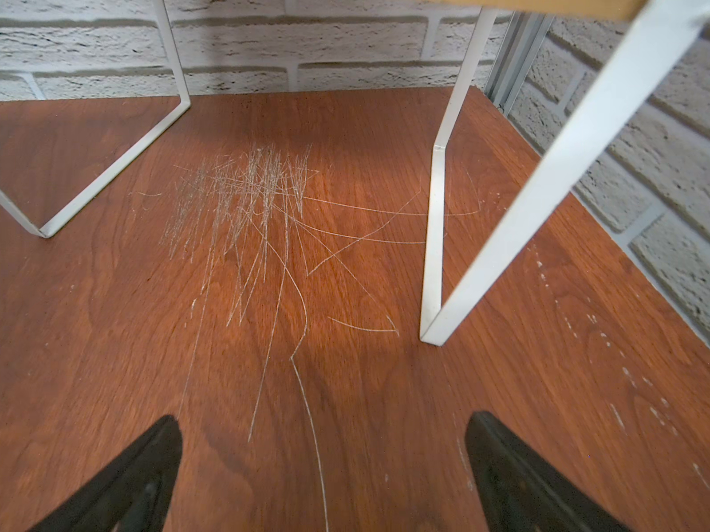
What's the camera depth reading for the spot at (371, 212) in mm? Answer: Roughly 254mm from the viewpoint.
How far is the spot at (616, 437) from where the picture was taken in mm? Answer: Looks like 173mm.
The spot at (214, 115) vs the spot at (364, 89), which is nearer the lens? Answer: The spot at (214, 115) sits closer.
